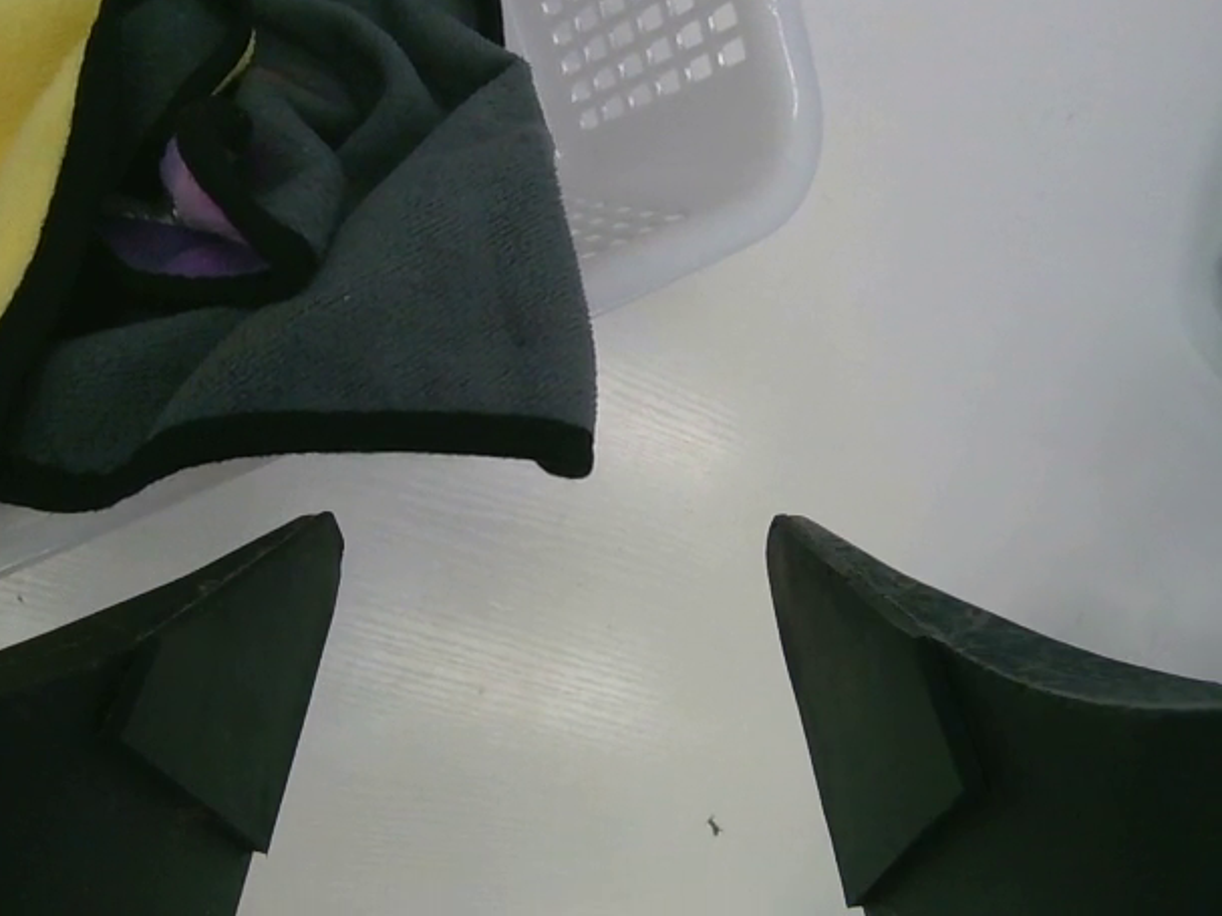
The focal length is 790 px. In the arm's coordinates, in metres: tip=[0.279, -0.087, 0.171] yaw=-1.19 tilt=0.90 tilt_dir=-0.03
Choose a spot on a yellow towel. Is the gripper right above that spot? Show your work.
Yellow towel: at (11, 31)
Going straight down, the gripper lands at: (375, 456)
Error right in the image: about -0.100 m
Error up in the image: about 0.122 m
Image right, in the arm's axes = (cos(yaw), sin(yaw)) = (cos(-1.19), sin(-1.19)) = (0.372, -0.928)
Image up, in the arm's axes = (-sin(yaw), cos(yaw)) = (0.928, 0.372)
Move = error right * image right + error up * image up = -0.100 * (0.372, -0.928) + 0.122 * (0.928, 0.372) = (0.076, 0.138) m
New position = tip + move = (0.279, -0.087) + (0.076, 0.138) = (0.355, 0.051) m
Length of the move = sqrt(0.076^2 + 0.138^2) = 0.158 m
Lined up (within 0.02 m)? 0.158 >= 0.02, so no
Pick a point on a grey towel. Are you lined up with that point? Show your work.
Grey towel: at (379, 156)
Going straight down, the gripper lands at: (375, 456)
Error right in the image: about -0.007 m
Error up in the image: about 0.095 m
Image right, in the arm's axes = (cos(yaw), sin(yaw)) = (cos(-1.19), sin(-1.19)) = (0.372, -0.928)
Image up, in the arm's axes = (-sin(yaw), cos(yaw)) = (0.928, 0.372)
Move = error right * image right + error up * image up = -0.007 * (0.372, -0.928) + 0.095 * (0.928, 0.372) = (0.086, 0.042) m
New position = tip + move = (0.279, -0.087) + (0.086, 0.042) = (0.365, -0.045) m
Length of the move = sqrt(0.086^2 + 0.042^2) = 0.096 m
Lined up (within 0.02 m)? 0.096 >= 0.02, so no
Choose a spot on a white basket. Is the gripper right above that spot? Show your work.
White basket: at (669, 55)
Going straight down, the gripper lands at: (375, 456)
Error right in the image: about 0.085 m
Error up in the image: about 0.134 m
Image right, in the arm's axes = (cos(yaw), sin(yaw)) = (cos(-1.19), sin(-1.19)) = (0.372, -0.928)
Image up, in the arm's axes = (-sin(yaw), cos(yaw)) = (0.928, 0.372)
Move = error right * image right + error up * image up = 0.085 * (0.372, -0.928) + 0.134 * (0.928, 0.372) = (0.156, -0.029) m
New position = tip + move = (0.279, -0.087) + (0.156, -0.029) = (0.435, -0.116) m
Length of the move = sqrt(0.156^2 + (-0.029)^2) = 0.159 m
Lined up (within 0.02 m)? 0.159 >= 0.02, so no
